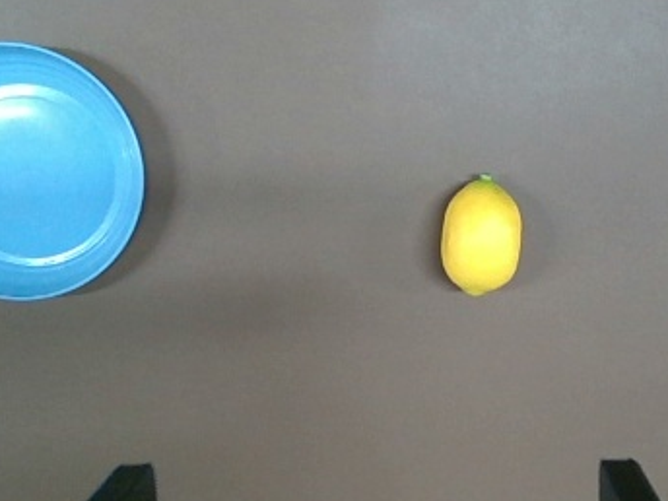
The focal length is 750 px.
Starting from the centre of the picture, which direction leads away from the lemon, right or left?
Left
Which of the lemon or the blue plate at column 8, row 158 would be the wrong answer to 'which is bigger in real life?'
The lemon
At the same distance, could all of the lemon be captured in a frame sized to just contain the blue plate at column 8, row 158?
Yes
